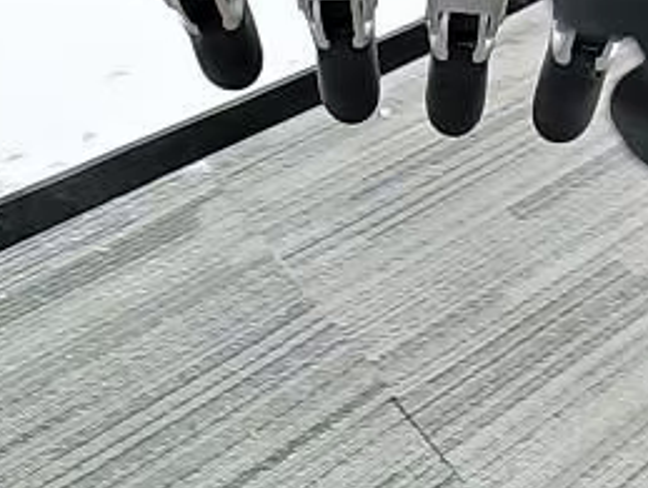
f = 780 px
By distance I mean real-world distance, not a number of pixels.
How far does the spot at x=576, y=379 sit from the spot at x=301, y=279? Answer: About 9.8 in, straight-line.
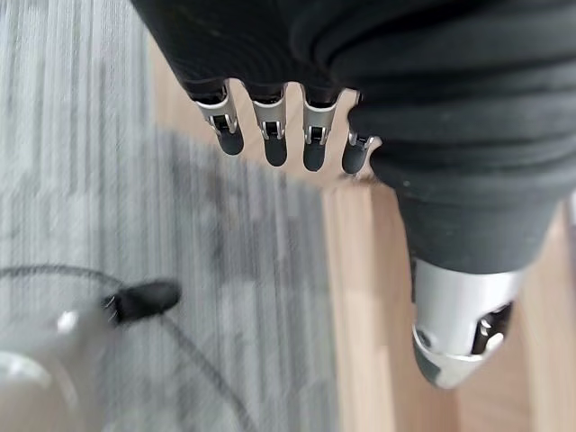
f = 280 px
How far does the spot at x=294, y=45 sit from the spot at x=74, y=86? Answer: About 26.8 in, straight-line.
